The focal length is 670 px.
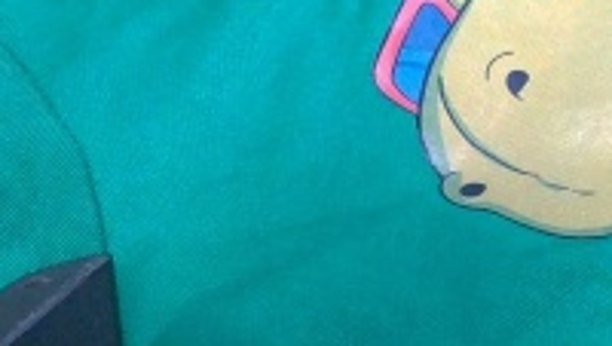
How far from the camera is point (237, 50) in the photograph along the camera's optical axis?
5.08 inches

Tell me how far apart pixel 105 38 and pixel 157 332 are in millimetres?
60

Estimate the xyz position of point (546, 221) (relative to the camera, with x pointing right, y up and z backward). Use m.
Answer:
(0.039, -0.008, -0.103)

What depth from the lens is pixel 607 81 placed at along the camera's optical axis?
4.64 inches

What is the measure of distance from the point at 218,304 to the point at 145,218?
0.020 m

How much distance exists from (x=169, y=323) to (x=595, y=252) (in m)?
0.066

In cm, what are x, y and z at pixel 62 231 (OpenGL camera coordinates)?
(-3.8, -0.9, -10.9)

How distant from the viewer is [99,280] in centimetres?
8.1

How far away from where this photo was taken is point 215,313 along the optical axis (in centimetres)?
10.1

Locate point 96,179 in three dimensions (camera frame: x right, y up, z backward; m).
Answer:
(-0.034, -0.001, -0.114)

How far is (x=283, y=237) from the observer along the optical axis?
0.107 meters

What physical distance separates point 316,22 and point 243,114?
0.083ft

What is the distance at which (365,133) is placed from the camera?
117 mm

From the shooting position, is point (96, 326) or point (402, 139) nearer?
point (96, 326)

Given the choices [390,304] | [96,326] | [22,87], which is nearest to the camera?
[96,326]

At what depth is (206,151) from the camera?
4.61 inches

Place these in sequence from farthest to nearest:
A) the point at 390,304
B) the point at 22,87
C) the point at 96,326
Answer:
the point at 22,87
the point at 390,304
the point at 96,326

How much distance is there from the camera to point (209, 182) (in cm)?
11.4

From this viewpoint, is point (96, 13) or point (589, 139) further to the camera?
point (96, 13)

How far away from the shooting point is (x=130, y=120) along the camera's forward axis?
12.1 centimetres

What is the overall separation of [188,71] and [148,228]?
32 mm
